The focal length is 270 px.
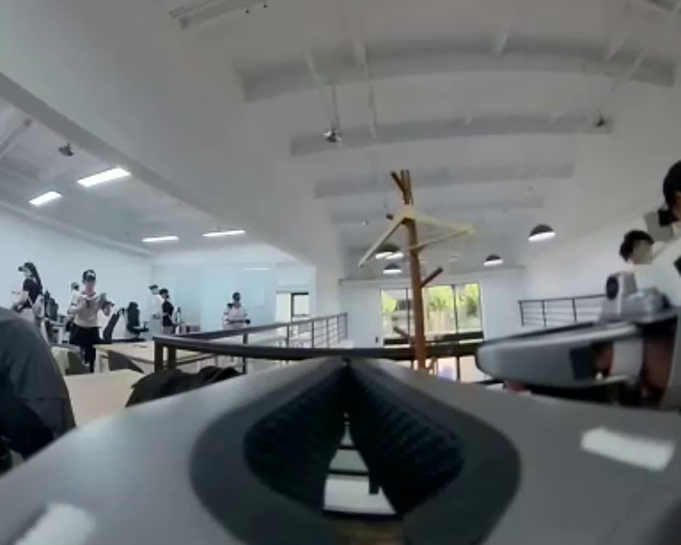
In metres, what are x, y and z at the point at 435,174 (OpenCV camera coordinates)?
(1.937, -1.943, 4.994)

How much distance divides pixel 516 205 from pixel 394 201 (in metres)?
3.15

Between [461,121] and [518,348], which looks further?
[461,121]

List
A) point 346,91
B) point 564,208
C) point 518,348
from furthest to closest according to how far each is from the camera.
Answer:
1. point 564,208
2. point 346,91
3. point 518,348

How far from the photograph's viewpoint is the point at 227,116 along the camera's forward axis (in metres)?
2.38

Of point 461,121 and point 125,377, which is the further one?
point 461,121

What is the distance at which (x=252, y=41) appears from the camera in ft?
6.34

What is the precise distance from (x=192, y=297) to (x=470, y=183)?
22.086 ft

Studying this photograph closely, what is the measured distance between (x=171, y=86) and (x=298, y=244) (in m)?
3.34

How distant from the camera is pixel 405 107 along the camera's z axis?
319.1cm

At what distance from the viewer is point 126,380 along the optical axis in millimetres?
1485

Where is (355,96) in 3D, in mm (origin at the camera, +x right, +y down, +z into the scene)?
(191, -2223, 2942)

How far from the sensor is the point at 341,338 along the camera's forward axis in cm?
685.7

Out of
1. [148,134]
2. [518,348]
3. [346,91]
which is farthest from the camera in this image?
[346,91]

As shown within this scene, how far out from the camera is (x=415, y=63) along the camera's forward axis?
224.8 cm

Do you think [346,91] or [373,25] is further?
[346,91]

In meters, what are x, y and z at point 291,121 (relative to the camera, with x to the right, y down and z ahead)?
(-0.711, -2.134, 3.397)

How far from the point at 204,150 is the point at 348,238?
5285 millimetres

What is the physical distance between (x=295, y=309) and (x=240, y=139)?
4181 mm

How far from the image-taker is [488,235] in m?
6.80

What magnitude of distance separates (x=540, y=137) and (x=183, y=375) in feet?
17.96

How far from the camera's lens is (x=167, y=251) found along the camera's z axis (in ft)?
19.77

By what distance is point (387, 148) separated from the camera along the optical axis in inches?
160.67
